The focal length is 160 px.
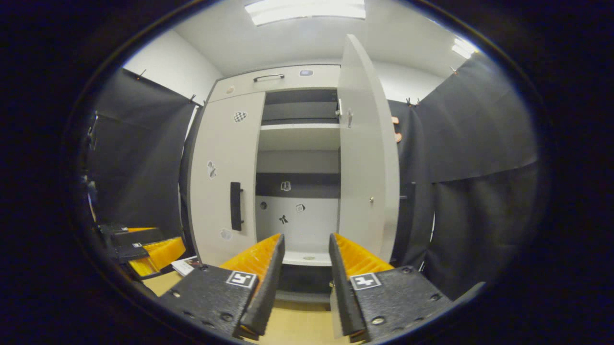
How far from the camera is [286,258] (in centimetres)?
44.4

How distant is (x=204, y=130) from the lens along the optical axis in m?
0.423

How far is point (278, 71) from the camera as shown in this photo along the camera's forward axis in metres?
0.427

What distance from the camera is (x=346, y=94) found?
27.8 centimetres

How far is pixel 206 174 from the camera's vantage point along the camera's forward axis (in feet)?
1.320

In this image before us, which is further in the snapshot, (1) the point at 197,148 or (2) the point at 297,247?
(2) the point at 297,247

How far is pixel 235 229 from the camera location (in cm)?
35.2

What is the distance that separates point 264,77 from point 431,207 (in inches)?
48.46

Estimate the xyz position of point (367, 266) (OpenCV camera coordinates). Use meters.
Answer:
(0.040, 0.069, 0.081)

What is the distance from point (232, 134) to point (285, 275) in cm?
64.9

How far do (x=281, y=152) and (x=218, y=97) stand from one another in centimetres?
40.1

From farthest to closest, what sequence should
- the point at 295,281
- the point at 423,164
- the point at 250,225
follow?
the point at 423,164 → the point at 295,281 → the point at 250,225

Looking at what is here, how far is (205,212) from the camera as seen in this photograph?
0.391 metres

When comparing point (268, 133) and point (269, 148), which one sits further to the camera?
point (269, 148)

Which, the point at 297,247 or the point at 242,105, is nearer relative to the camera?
the point at 242,105

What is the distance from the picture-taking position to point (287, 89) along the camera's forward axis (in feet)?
1.367

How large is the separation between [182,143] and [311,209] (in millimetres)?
1094

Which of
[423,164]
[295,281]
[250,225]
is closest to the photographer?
[250,225]

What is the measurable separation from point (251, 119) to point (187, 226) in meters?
1.023

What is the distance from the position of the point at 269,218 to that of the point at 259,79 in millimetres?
691

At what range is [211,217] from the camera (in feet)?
1.272

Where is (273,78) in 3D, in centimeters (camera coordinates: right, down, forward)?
(-11.9, -38.6, 42.3)

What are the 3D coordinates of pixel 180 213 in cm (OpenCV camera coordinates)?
(-95.2, 31.9, 81.7)
